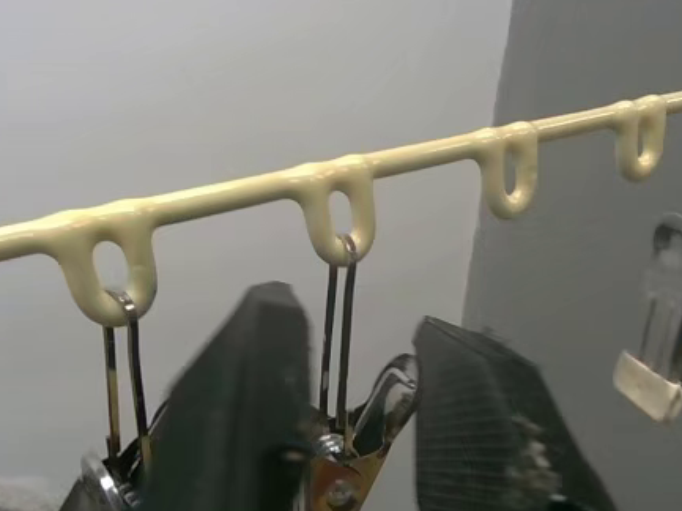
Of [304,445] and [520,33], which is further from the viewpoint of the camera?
[520,33]

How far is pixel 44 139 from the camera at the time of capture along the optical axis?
65.0 cm

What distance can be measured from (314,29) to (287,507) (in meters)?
0.735

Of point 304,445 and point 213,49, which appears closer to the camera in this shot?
point 304,445

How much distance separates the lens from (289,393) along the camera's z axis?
0.078 m

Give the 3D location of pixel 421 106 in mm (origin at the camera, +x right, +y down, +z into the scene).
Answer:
(105, -195, 831)

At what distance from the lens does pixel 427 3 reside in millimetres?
794

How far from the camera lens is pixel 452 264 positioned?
92.3 centimetres

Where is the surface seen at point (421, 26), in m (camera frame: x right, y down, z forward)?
(0.100, -0.288, 0.799)

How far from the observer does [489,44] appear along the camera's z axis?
851 mm

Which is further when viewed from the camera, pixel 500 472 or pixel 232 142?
pixel 232 142

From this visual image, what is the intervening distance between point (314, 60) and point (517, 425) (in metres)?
0.724

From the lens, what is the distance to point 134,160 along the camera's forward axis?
691 mm

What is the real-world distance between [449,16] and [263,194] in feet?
2.488

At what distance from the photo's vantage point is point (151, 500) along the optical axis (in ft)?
0.212

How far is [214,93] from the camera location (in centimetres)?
72.1

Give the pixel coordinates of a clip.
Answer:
[352, 458]
